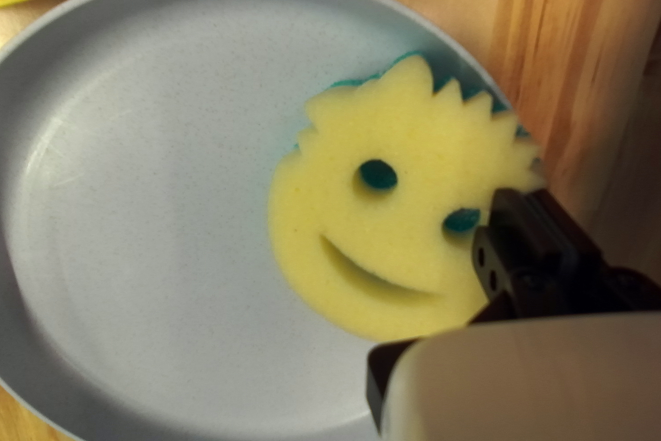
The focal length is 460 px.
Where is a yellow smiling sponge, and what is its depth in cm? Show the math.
Pixel: (392, 174)
Edge pixels: (336, 324), (455, 80)
Size in the image = √((455 − 336)² + (324 − 80)²) = 271 px
Actual size ≈ 9.7 cm
Depth = focal length × actual size ÷ size in the image = 460 × 9.7 ÷ 271 = 16.5 cm
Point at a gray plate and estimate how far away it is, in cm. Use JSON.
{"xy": [132, 318], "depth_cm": 22.1}
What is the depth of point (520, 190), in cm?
14.9
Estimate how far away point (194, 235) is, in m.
0.204
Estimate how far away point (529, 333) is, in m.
0.077
